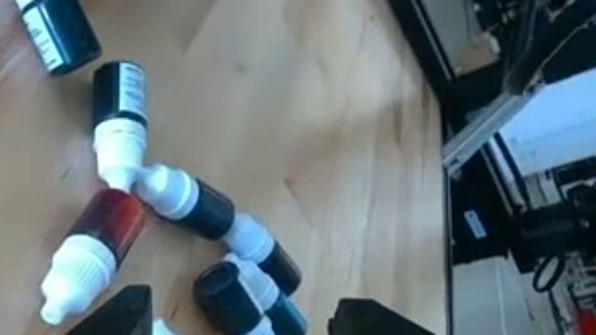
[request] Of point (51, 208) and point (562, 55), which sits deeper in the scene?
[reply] Point (562, 55), I'd say.
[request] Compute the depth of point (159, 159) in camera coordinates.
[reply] Maybe 0.244 m.
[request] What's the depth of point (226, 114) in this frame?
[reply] It's about 0.305 m away.
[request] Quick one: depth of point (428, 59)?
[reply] It's roughly 0.728 m from the lens.
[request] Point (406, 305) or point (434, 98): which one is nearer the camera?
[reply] That would be point (406, 305).
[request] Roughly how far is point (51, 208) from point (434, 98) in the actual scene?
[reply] roughly 0.606 m
